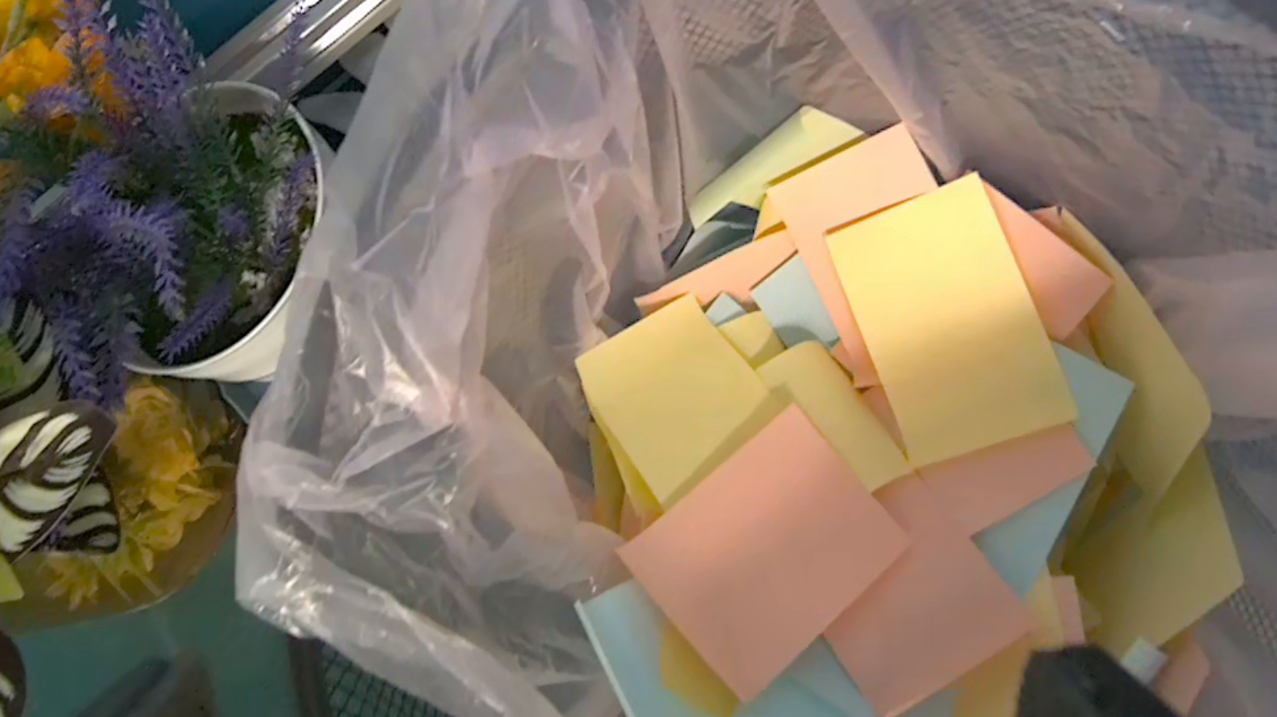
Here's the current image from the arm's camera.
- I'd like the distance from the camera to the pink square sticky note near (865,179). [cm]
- 25.4 centimetres
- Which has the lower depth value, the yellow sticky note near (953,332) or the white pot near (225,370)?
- the yellow sticky note
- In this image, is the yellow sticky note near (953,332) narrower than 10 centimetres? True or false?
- true
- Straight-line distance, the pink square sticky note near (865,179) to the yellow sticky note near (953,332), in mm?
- 47 millimetres
